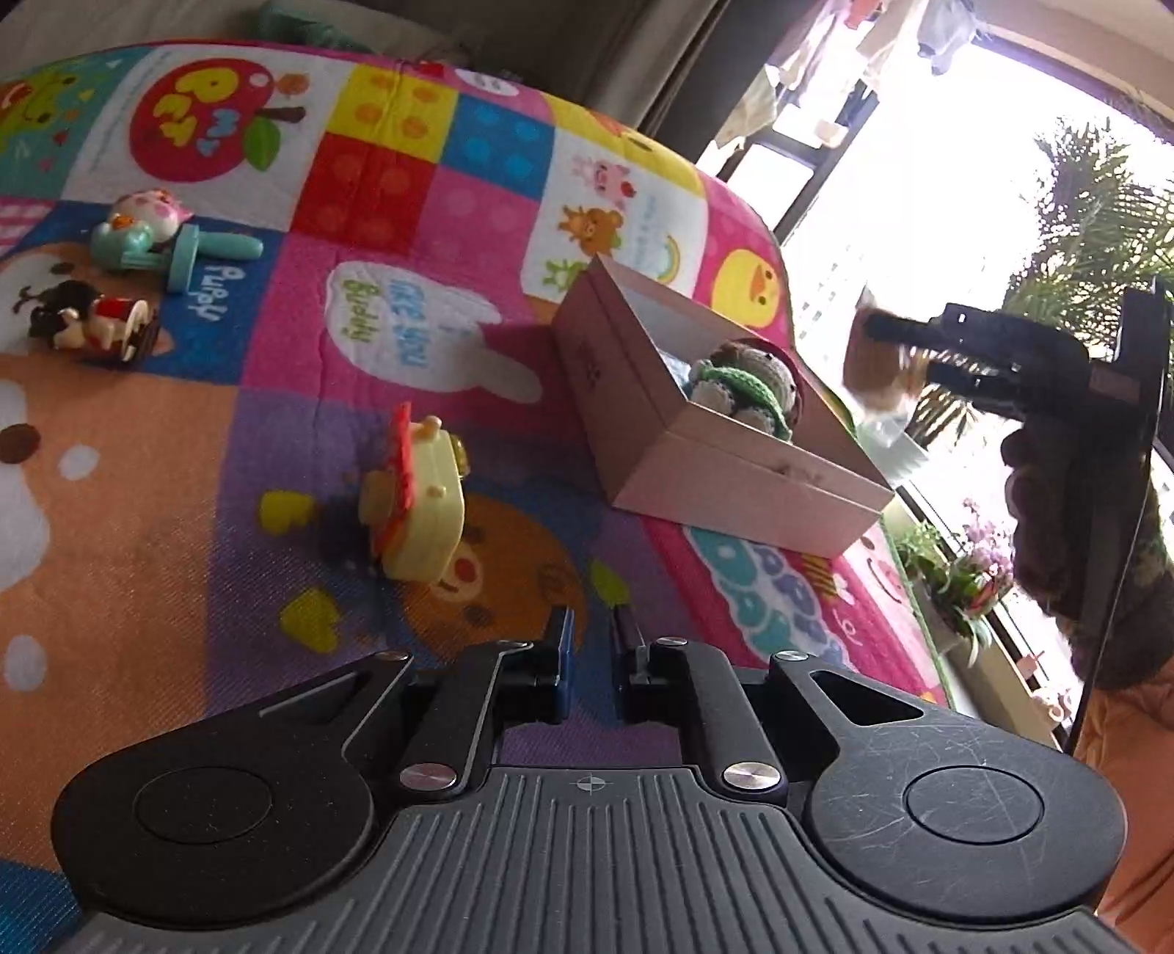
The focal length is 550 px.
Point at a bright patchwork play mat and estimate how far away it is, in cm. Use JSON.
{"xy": [412, 184], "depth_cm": 37.3}
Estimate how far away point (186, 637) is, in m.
0.123
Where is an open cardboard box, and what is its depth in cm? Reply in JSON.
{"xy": [723, 470], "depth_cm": 27.5}
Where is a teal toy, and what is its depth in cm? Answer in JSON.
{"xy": [158, 239], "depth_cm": 21.2}
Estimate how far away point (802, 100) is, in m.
2.007
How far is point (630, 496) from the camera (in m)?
0.274
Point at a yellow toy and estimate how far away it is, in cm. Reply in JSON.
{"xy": [419, 507], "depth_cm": 16.1}
